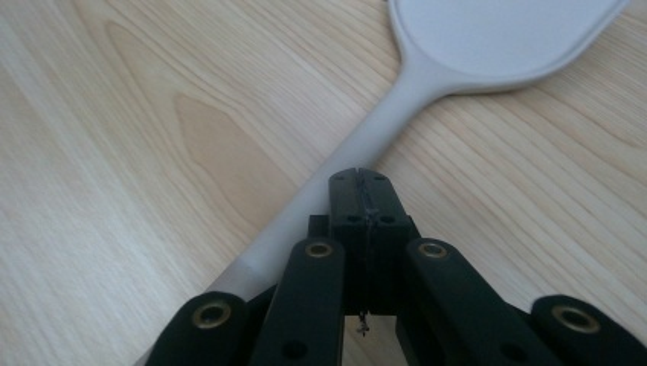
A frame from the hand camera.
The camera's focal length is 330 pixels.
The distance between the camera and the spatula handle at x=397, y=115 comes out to 14cm.
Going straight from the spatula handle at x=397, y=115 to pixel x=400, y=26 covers 5cm.
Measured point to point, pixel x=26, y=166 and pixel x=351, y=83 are 13cm apart.
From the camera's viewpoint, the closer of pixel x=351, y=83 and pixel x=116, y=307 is pixel x=116, y=307.
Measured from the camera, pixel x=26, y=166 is 13cm away.
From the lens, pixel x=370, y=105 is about 14cm away.
